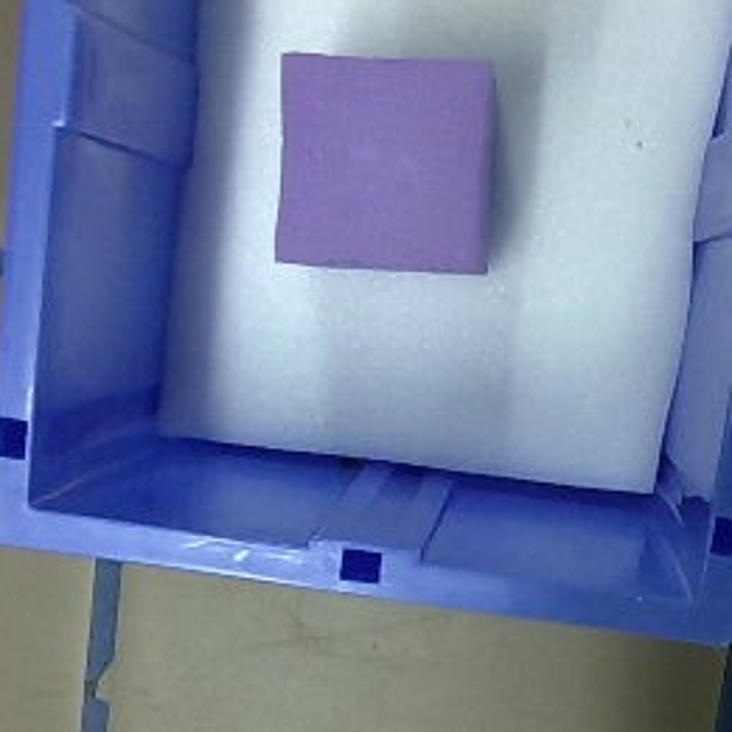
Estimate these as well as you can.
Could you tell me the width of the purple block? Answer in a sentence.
Edge to edge, the purple block spans 6.0 cm.
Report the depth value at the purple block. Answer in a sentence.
The distance from the camera to the purple block is 36.8 cm.
